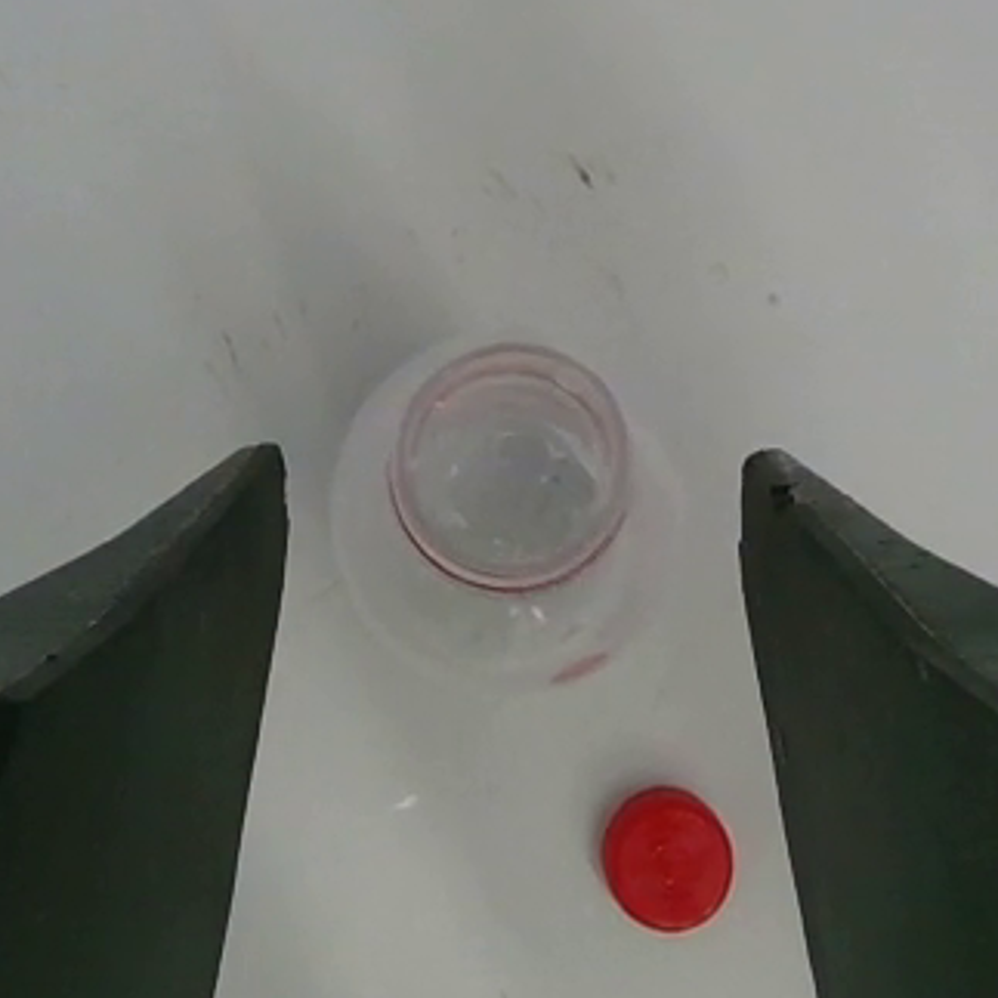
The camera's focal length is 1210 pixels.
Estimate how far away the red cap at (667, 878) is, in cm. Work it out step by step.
Physical span ≈ 3.3 cm
Edge pixels: (667, 789), (667, 931)
Apparent span = 931 − 789 = 142 px
Depth = focal length × physical span / apparent span = 1210 × 3.3 / 142 = 28.1 cm
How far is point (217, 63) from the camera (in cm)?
33.3
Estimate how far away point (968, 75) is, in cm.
33.9
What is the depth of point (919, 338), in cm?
32.4
